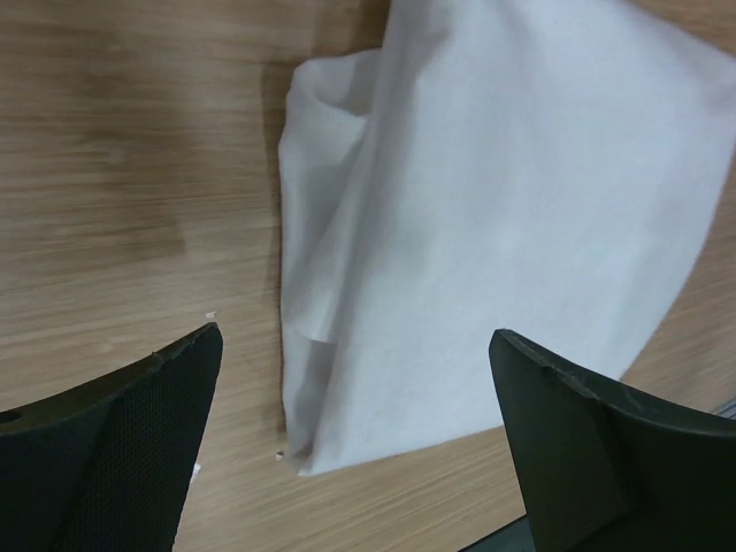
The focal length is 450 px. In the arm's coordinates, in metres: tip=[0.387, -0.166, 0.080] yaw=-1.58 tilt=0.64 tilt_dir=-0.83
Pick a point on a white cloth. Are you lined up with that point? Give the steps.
White cloth: pixel (512, 167)
Going straight down, the gripper lands at: (293, 267)
Gap right in the picture ≈ 0.090 m
Gap up in the picture ≈ 0.041 m
Picture right, in the arm's axes = (cos(yaw), sin(yaw)) = (cos(-1.58), sin(-1.58)) = (-0.009, -1.000)
Picture up, in the arm's axes = (-sin(yaw), cos(yaw)) = (1.000, -0.009)
Move = gap right × picture right + gap up × picture up = 0.090 × (-0.009, -1.000) + 0.041 × (1.000, -0.009) = (0.040, -0.090) m
Target = tip + move = (0.387, -0.166) + (0.040, -0.090) = (0.427, -0.256) m
Length of the move = √(0.040² + (-0.090)²) = 0.098 m
Lined up (within 0.02 m)? 0.098 ≥ 0.02, so no
